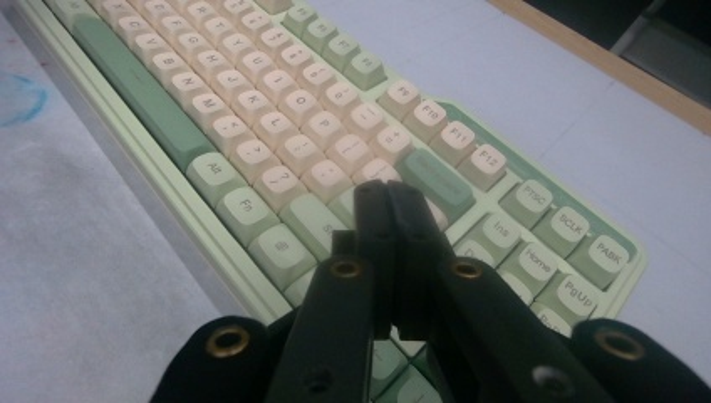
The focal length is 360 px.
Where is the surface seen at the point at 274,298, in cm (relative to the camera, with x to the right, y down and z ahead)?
(-2.9, 3.6, 13.5)

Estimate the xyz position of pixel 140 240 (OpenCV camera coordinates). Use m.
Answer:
(-0.093, 0.017, 0.159)

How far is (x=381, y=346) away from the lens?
12.5 cm

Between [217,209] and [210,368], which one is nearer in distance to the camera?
[210,368]

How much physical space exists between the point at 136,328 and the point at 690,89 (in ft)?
5.68

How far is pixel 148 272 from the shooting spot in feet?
0.50

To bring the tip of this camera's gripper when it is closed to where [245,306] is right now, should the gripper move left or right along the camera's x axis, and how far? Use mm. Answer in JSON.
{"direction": "left", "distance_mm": 50}

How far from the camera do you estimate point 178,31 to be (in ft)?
0.65

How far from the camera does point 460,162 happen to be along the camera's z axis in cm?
17.8

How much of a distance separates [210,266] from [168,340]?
33mm

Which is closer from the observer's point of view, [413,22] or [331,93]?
[331,93]

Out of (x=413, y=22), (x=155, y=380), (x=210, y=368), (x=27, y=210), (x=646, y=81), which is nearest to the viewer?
(x=210, y=368)

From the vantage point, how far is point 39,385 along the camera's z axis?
12.5 centimetres

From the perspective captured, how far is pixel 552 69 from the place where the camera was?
1.011 feet

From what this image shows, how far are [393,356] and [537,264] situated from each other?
72mm

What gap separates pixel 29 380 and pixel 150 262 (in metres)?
0.05

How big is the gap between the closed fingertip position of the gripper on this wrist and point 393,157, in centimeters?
6.7

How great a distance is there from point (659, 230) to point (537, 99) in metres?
0.12

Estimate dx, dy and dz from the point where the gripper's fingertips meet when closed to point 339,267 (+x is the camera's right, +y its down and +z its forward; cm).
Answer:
(-1.1, 0.9, -4.0)

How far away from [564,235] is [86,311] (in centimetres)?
19.8

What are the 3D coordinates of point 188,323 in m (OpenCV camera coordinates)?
(-0.065, 0.048, 0.144)

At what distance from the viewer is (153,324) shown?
5.57 inches

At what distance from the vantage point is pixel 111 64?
0.583 ft

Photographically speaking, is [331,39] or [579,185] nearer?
[331,39]

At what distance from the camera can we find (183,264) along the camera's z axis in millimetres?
157

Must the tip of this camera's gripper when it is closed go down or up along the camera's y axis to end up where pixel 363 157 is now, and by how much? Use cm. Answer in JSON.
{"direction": "up", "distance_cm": 2.5}

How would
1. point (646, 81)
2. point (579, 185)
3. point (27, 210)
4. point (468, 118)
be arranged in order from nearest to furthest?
point (27, 210) → point (468, 118) → point (579, 185) → point (646, 81)
